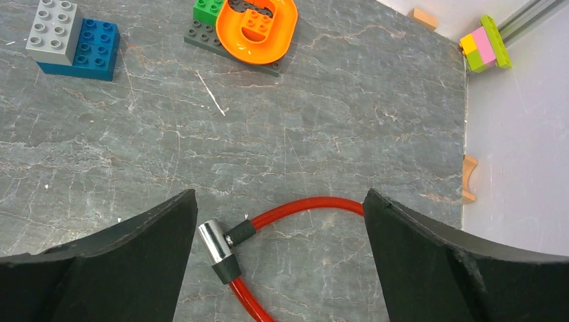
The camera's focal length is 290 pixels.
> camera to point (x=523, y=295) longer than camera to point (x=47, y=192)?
no
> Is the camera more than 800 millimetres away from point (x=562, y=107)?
no
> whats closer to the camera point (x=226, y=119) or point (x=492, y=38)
point (x=226, y=119)
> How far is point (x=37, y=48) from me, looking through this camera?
273 millimetres
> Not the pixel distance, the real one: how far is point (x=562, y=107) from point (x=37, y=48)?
600 millimetres
